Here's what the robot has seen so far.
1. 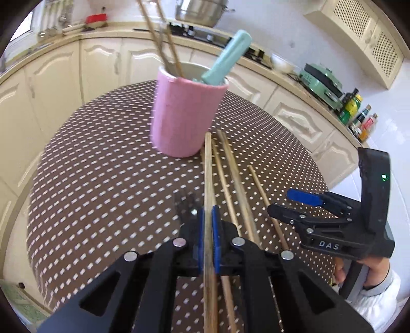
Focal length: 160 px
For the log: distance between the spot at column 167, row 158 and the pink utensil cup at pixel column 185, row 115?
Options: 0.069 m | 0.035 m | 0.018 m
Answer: 0.069 m
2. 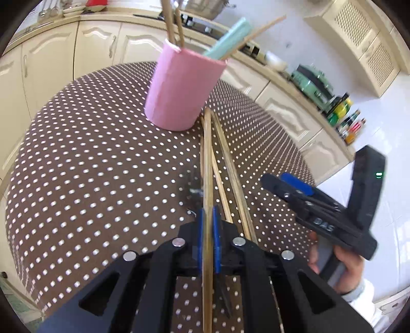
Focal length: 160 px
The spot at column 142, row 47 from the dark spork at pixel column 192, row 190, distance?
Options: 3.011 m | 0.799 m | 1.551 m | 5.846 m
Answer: 0.799 m
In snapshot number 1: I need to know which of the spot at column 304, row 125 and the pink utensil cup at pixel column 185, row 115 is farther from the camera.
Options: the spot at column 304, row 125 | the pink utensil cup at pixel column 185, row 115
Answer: the spot at column 304, row 125
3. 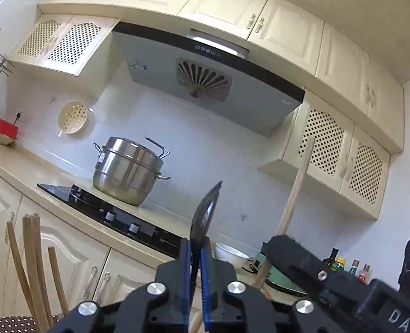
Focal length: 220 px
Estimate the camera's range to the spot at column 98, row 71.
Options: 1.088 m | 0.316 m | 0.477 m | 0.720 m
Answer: 1.088 m
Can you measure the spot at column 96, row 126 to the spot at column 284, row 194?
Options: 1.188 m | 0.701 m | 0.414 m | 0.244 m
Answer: 1.188 m
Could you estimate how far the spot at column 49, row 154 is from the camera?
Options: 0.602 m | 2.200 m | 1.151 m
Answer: 1.151 m
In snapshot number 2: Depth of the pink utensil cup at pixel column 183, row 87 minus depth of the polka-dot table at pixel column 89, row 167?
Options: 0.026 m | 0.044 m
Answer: 0.026 m
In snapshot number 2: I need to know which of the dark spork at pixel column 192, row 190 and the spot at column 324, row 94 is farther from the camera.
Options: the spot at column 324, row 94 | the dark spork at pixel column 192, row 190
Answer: the spot at column 324, row 94
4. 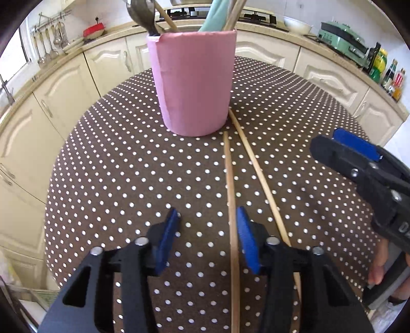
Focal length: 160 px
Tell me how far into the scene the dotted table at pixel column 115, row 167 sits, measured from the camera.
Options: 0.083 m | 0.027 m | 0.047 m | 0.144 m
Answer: 0.144 m
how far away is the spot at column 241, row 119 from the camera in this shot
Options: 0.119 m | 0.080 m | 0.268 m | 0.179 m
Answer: 0.179 m
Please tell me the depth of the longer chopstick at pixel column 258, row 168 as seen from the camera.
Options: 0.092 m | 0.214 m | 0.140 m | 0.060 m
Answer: 0.140 m
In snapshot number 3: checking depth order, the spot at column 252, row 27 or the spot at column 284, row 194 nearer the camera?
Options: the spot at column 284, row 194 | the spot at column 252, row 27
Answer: the spot at column 252, row 27
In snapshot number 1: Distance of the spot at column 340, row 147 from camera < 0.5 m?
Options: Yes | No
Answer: No
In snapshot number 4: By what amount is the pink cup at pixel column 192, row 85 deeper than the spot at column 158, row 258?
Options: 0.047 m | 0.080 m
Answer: 0.047 m
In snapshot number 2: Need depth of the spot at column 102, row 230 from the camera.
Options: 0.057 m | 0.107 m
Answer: 0.107 m
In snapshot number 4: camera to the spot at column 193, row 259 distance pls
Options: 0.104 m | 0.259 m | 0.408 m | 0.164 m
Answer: 0.104 m
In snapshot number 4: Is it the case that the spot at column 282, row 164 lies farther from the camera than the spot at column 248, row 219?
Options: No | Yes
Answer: Yes
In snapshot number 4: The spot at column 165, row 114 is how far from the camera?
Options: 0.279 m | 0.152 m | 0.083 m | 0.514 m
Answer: 0.152 m
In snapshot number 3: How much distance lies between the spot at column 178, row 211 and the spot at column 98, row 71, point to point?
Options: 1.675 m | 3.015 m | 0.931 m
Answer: 0.931 m
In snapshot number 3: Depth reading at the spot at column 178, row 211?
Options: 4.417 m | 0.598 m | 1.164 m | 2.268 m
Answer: 1.164 m
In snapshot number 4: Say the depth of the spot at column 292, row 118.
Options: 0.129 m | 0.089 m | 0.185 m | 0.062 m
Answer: 0.185 m
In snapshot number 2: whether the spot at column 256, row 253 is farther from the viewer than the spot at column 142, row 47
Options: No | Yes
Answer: No
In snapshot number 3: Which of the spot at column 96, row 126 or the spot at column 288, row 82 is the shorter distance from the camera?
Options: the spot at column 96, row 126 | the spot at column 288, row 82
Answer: the spot at column 288, row 82
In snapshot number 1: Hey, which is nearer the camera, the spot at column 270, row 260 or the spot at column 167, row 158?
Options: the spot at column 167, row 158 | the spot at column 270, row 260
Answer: the spot at column 270, row 260
